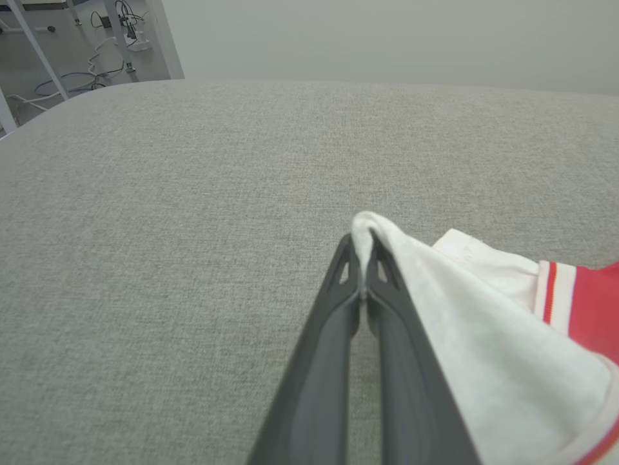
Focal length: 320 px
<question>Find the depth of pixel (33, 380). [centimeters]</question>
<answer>about 14.8 cm</answer>
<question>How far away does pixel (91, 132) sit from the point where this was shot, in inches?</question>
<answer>about 11.6 in</answer>
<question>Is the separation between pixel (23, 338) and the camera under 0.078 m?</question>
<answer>no</answer>
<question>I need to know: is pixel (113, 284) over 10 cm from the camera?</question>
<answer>yes</answer>
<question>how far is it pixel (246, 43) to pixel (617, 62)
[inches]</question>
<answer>about 27.3 in</answer>
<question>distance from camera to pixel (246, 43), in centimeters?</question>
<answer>about 57.8 cm</answer>
